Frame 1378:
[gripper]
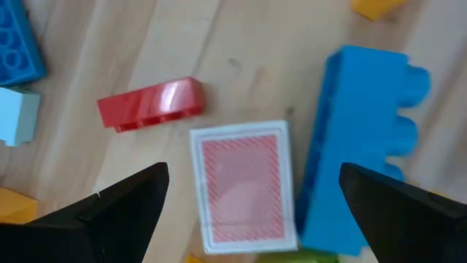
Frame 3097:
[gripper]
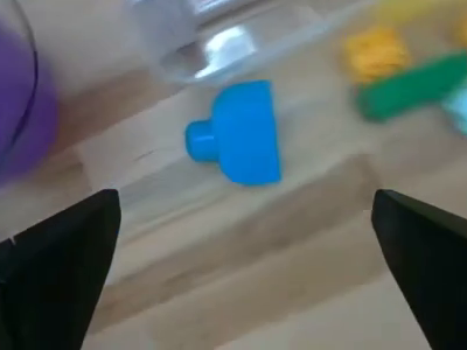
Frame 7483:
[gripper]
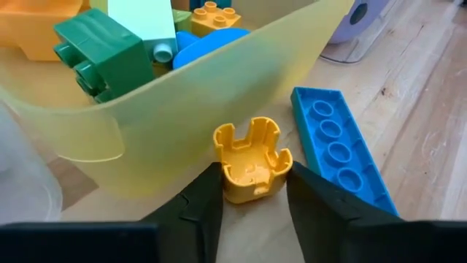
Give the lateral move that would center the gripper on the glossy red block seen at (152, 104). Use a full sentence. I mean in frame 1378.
Compared with the fingertips, the glossy red block seen at (152, 104) sits off to the side by 2.5 inches to the left.

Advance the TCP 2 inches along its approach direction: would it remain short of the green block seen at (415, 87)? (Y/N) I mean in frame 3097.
Y.

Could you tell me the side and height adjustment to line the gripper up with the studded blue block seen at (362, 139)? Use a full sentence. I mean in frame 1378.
Aiming the tool tip at the studded blue block seen at (362, 139) without moving forward requires 2.7 inches to the right and 0.1 inches up.

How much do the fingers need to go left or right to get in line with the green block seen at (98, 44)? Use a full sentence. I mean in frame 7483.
The horizontal offset in the image from the tool tip to the green block seen at (98, 44) is 2.4 inches to the left.

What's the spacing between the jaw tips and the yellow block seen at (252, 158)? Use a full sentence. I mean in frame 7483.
The yellow block seen at (252, 158) lies roughly 0.3 inches from the fingertips.

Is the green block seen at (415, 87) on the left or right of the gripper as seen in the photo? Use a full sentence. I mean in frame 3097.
In the photo, the green block seen at (415, 87) is found to the right of the gripper.

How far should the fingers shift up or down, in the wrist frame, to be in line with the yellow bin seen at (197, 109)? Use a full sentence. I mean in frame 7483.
The end-effector-frame vertical offset from the gripper line to the yellow bin seen at (197, 109) comes out to 1.3 inches up.

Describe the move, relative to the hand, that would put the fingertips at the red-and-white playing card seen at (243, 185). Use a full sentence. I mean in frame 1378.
The fingertips will meet the red-and-white playing card seen at (243, 185) after a gripper-frame move of 0.2 inches to the left, 1.4 inches down and 1.9 inches forward.

